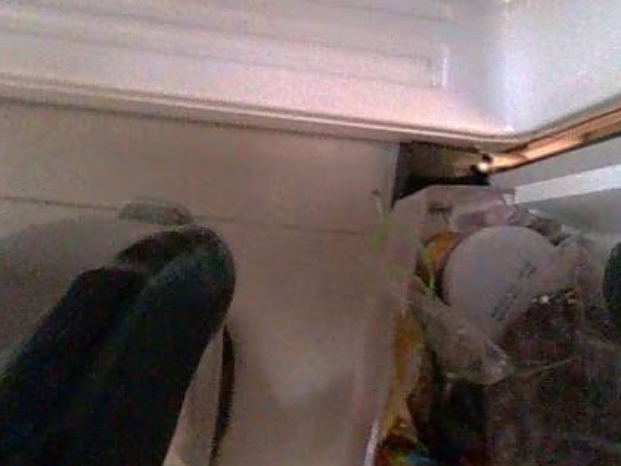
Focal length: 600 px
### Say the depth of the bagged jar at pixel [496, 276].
33.0 cm

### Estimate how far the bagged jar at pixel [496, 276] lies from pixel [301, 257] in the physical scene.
25.9 cm

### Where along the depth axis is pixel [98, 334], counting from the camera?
6.8 cm

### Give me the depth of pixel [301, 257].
56.3 cm

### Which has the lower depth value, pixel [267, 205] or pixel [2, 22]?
Pixel [2, 22]

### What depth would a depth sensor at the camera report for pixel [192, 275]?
9.2 cm

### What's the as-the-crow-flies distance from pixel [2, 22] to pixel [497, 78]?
37.0 cm

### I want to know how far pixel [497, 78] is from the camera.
46.2 cm

